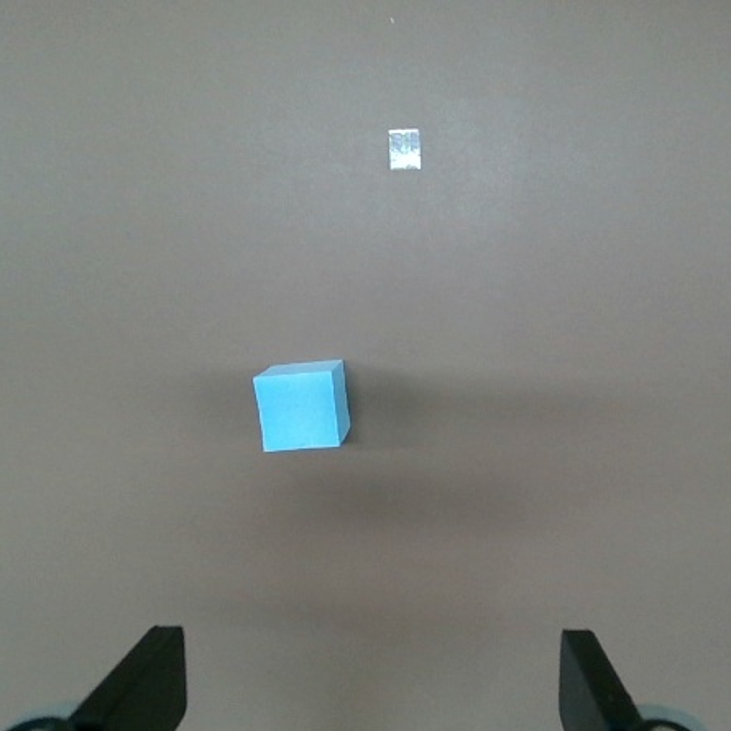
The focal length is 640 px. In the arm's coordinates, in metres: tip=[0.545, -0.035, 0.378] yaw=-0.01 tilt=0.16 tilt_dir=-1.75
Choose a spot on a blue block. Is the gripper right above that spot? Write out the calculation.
Blue block: pixel (303, 401)
Where the gripper would land: (415, 362)
Error right in the image ≈ -0.084 m
Error up in the image ≈ -0.016 m
Image right, in the arm's axes = (cos(yaw), sin(yaw)) = (cos(-0.01), sin(-0.01)) = (1.000, -0.010)
Image up, in the arm's axes = (-sin(yaw), cos(yaw)) = (0.010, 1.000)
Move = error right × image right + error up × image up = -0.084 × (1.000, -0.010) + (-0.016) × (0.010, 1.000) = (-0.084, -0.015) m
Target = tip + move = (0.545, -0.035) + (-0.084, -0.015) = (0.461, -0.050) m
Length of the move = √((-0.084)² + (-0.015)²) = 0.085 m
Lined up (within 0.02 m)? 0.085 ≥ 0.02, so no
